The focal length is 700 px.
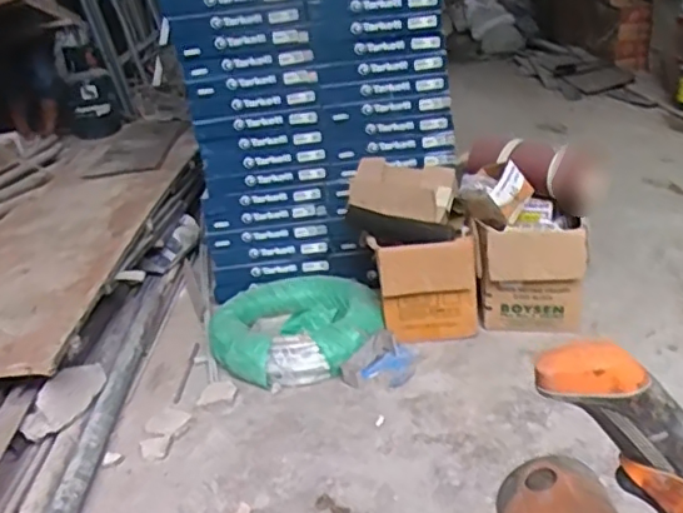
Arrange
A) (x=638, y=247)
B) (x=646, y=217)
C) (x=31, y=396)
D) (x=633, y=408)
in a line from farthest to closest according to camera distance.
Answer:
(x=646, y=217), (x=638, y=247), (x=31, y=396), (x=633, y=408)

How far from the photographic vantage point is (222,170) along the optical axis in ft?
5.93

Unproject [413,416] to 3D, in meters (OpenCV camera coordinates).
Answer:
(0.146, 0.323, 1.416)

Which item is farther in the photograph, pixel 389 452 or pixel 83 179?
pixel 83 179

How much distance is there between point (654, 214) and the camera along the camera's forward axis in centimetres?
227.2

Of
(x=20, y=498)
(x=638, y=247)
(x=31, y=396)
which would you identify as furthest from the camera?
(x=638, y=247)

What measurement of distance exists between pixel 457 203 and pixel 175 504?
885 millimetres

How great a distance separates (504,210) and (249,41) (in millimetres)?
748

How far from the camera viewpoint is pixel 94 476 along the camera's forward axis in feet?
4.30

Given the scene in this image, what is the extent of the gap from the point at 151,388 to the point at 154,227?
0.61 m

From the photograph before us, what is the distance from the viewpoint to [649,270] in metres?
1.90

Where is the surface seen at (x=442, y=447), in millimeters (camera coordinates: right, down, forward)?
(190, 360, 1321)

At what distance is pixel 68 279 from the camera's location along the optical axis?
5.266ft

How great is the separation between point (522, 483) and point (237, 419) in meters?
0.93

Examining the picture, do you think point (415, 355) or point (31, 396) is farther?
point (415, 355)

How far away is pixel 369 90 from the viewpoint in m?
1.78

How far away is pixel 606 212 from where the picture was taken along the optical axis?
2340 millimetres

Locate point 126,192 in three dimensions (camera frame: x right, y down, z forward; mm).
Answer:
(-683, -205, 2225)

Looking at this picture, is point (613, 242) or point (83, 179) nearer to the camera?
point (613, 242)

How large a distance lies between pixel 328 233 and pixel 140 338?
56.1 cm

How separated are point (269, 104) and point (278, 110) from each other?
0.03m

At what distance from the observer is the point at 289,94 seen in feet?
5.82

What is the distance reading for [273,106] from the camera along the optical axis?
1772 mm
